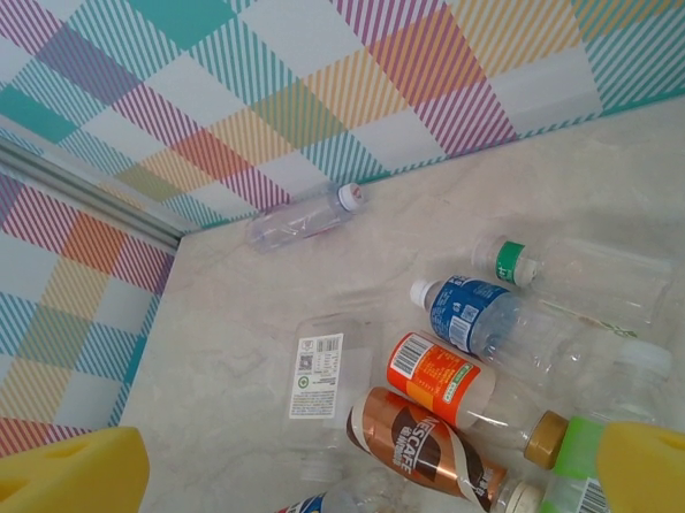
Is the strip of image to the left of the blue-labelled bottle located at (471, 314) narrower than the strip to its right?
A. no
B. yes
=> A.
In image terms, which way, right or left, should the gripper shift to go from the white label located at (324, 373) over to the orange-labelled bottle located at (438, 373)?
A. right
B. left
=> A.
Would a person facing the camera see the green-capped bottle located at (576, 270) to the left of the orange-labelled bottle located at (438, 373)?
A. no
B. yes
=> B.
Cutting the photo along a vertical line between the white label located at (324, 373) and the blue-labelled bottle located at (471, 314), which half, left or right, would the blue-labelled bottle located at (471, 314) end up in?
A. left
B. right
=> B.
